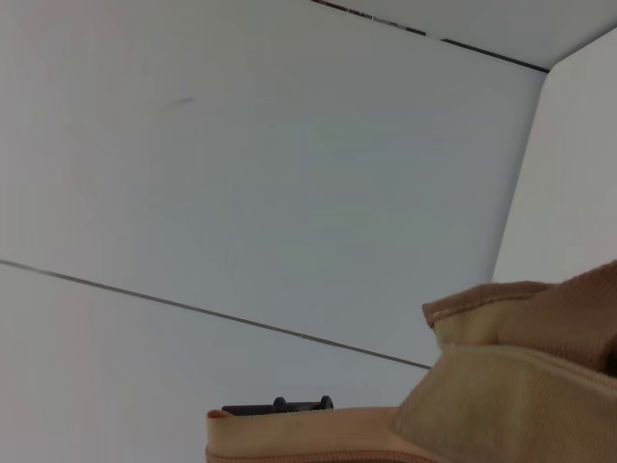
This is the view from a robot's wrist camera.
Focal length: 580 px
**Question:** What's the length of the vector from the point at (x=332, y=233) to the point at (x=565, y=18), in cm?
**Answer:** Around 33.7 centimeters.

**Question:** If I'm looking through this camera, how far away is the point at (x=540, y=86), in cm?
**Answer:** 72.0 centimeters.

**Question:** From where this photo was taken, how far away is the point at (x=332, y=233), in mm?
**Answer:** It's about 702 millimeters away.

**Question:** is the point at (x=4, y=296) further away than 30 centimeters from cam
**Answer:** yes

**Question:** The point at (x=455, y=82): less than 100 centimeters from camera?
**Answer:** yes

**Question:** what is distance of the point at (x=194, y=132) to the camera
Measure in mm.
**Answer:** I'd estimate 686 millimeters.

